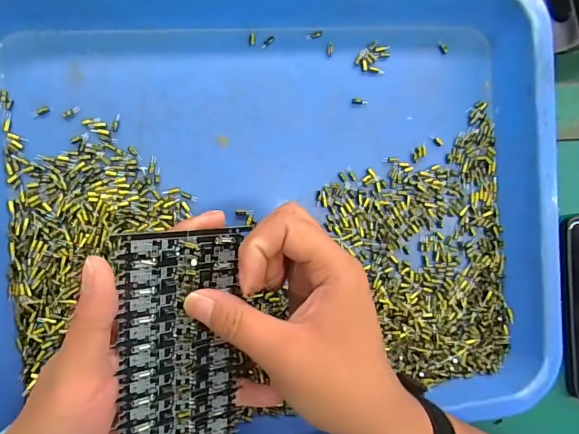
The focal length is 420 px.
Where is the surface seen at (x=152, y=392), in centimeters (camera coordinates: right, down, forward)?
(-7.7, 9.9, 23.0)

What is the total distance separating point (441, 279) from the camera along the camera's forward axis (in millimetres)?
361

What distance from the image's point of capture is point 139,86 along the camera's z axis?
0.306 m

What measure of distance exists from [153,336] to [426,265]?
9.11 inches

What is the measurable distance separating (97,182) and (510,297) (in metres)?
0.344

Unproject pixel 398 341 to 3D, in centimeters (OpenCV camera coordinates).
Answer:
(8.7, 10.0, 34.4)

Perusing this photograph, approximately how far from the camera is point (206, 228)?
233 millimetres

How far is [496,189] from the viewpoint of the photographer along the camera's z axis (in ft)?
1.221

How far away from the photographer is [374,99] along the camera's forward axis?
346mm

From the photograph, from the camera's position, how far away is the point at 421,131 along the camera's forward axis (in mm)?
356

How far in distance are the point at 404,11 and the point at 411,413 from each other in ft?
0.972

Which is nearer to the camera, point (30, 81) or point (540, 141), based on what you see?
point (30, 81)

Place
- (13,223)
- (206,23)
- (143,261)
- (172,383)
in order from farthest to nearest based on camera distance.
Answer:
(206,23), (13,223), (172,383), (143,261)

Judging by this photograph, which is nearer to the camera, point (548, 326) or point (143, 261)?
point (143, 261)

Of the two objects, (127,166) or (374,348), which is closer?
(374,348)

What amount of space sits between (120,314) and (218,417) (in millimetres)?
101

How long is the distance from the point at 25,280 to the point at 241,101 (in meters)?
0.205

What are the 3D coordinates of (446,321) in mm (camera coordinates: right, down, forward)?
(130, 88, 360)

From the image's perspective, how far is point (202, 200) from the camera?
1.027 ft

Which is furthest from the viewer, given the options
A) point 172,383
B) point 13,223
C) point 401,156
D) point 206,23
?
point 401,156

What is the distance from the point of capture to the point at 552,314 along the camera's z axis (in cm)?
34.7

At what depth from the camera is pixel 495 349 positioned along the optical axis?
1.210 ft

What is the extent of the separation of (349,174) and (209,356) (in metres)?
0.175
